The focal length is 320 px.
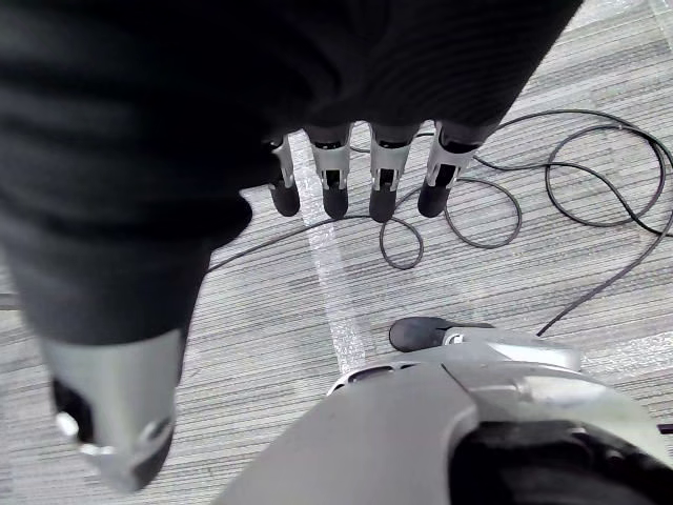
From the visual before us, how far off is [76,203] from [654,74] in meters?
0.837

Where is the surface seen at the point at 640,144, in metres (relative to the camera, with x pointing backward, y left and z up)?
(-0.530, -0.531, 0.205)

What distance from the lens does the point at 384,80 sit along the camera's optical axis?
0.071m

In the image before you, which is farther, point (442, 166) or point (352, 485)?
point (442, 166)

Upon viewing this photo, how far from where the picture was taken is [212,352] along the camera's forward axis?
67.3cm

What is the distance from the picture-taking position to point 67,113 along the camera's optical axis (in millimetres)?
41

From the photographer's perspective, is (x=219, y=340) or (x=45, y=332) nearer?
(x=45, y=332)

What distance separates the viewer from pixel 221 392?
0.661 metres

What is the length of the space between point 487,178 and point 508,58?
583mm

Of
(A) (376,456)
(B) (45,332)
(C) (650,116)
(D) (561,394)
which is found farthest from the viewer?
(C) (650,116)

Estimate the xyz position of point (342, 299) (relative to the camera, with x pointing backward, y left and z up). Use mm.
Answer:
(-624, -28, -67)

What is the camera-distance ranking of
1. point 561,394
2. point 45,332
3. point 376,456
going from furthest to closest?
1. point 561,394
2. point 376,456
3. point 45,332

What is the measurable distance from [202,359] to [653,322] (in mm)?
832

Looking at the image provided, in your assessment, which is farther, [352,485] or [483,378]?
[483,378]

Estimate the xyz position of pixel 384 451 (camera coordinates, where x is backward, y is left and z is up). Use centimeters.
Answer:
(-7.9, -1.4, -4.7)

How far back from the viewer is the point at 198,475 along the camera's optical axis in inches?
25.83

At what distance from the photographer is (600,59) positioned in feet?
1.810

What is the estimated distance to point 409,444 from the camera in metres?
0.082

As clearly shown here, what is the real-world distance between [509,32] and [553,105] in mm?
667

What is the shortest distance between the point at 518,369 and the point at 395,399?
2.85 inches

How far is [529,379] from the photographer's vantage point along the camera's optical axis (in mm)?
129

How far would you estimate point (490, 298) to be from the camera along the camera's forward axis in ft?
1.846

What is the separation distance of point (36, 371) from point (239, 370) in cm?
52.0
